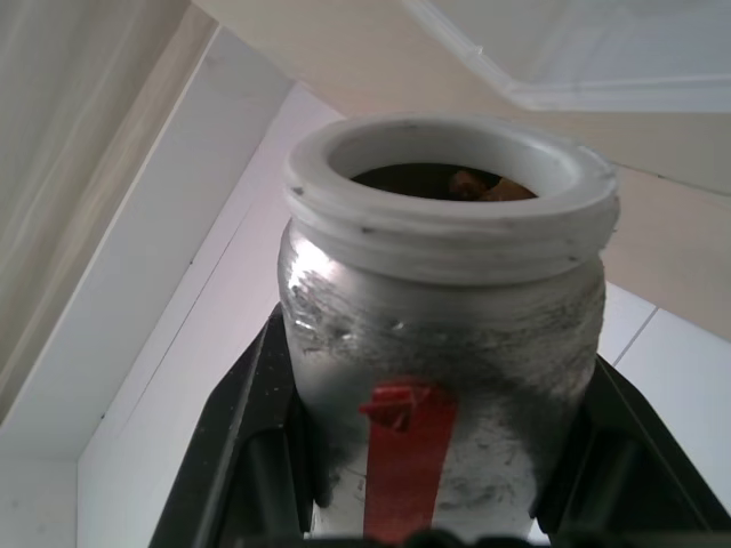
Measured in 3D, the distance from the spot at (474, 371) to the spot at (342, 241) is 0.9 inches.
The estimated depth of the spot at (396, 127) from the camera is 2.5 inches.
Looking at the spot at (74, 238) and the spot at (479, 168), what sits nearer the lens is the spot at (479, 168).
